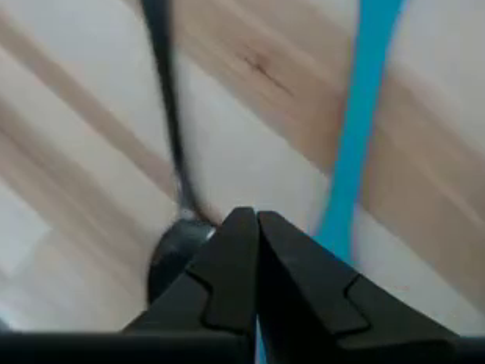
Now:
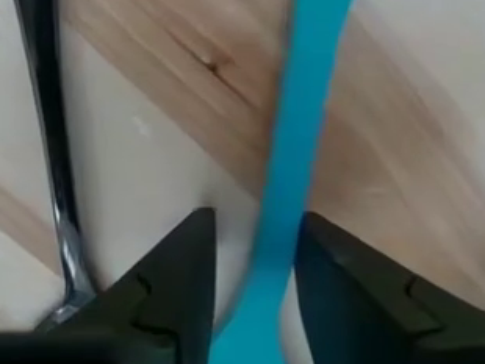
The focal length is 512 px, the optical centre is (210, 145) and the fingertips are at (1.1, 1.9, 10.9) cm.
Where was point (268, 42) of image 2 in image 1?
[291, 50]
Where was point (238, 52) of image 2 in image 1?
[273, 56]
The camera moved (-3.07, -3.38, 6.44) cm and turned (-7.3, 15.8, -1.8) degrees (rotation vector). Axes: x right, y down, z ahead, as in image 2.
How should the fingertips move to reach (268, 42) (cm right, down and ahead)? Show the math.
Match in image 1: (291, 50)
Lens distortion: small
Without the rotation = (291, 50) rotated by (7.3, -15.8, 1.8) degrees = (153, -19)
Parallax in x = 153 - 268 = -115 px
Pixels from centre = 153 - 210 = -57 px
Depth = (focal length · move right - pixels from centre · move ahead) / parallax = (512 · (-3.07) - (-57) · 6.44) / (-115) = (-1571.84 - (-367.08)) / (-115) = -1204.76 / (-115) = 10.5 cm
Right of the camera = (x - centre x) · depth / focal length = (268 - 210) · 10.5 / 512 = 1.2 cm
Down from the camera = (y - centre y) · depth / focal length = (42 - 145) · 10.5 / 512 = -2.1 cm
Offset = (right, down, depth) - fingertips = (1.2, -2.1, 10.5) - (1.1, 1.9, 10.9) = (0.1, -4.0, -0.4) cm
Between the fingers? no
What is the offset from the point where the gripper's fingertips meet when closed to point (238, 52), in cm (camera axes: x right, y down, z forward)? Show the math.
Match in image 1: (273, 56)
Lens distortion: small
Without the rotation = (273, 56) rotated by (7.3, -15.8, 1.8) degrees = (134, -14)
Parallax in x = 134 - 238 = -104 px
Pixels from centre = 134 - 210 = -76 px
Depth = (focal length · move right - pixels from centre · move ahead) / parallax = (512 · (-3.07) - (-76) · 6.44) / (-104) = (-1571.84 - (-489.44)) / (-104) = -1082.4 / (-104) = 10.4 cm
Right of the camera = (x - centre x) · depth / focal length = (238 - 210) · 10.4 / 512 = 0.6 cm
Down from the camera = (y - centre y) · depth / focal length = (52 - 145) · 10.4 / 512 = -1.9 cm
Offset = (right, down, depth) - fingertips = (0.6, -1.9, 10.4) - (1.1, 1.9, 10.9) = (-0.5, -3.8, -0.5) cm
Between the fingers? no
